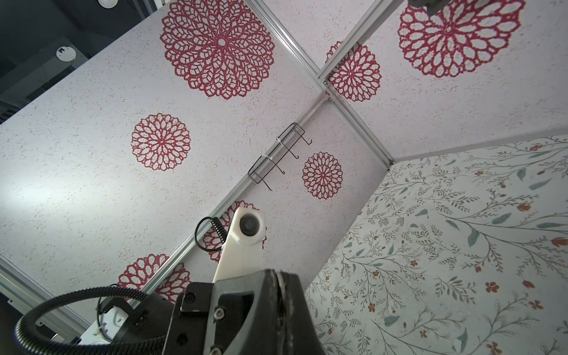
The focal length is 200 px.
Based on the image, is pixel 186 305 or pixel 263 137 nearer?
pixel 186 305

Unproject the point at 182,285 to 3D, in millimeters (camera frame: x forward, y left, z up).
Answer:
(607, 307, -325)

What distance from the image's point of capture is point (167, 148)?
626 millimetres

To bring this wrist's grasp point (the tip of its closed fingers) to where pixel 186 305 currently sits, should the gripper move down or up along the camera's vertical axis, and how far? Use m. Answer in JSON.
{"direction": "down", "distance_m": 0.044}

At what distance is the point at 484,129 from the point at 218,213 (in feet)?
2.51

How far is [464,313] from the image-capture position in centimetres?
30.6

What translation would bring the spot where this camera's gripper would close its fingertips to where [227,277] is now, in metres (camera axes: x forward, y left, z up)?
(0.098, 0.052, -0.044)

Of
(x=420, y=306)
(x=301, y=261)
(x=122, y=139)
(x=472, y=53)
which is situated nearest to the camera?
(x=420, y=306)

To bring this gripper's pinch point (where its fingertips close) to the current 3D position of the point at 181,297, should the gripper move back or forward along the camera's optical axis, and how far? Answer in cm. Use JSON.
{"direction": "forward", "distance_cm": 6.4}

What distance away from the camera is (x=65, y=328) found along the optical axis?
0.52m

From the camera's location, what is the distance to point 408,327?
351 millimetres

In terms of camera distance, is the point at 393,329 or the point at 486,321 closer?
the point at 486,321

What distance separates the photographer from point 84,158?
56.2 cm

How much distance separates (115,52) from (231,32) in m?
0.37

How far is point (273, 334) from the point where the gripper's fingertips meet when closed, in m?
0.03

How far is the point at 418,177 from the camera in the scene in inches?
23.64

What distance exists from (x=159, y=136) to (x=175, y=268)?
383 millimetres

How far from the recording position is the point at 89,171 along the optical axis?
22.21 inches

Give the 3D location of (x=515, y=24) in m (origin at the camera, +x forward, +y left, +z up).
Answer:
(0.361, -0.425, 0.252)

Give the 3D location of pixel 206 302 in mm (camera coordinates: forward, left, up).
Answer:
(156, 60, -96)

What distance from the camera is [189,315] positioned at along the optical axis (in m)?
0.15

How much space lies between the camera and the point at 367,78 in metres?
0.65

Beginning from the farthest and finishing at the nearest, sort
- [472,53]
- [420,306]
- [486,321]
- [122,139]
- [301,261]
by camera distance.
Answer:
1. [301,261]
2. [122,139]
3. [472,53]
4. [420,306]
5. [486,321]

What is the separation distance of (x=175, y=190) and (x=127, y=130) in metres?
0.22

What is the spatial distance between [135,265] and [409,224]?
0.77m

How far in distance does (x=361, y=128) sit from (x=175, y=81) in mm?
696

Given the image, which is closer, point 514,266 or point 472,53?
point 514,266
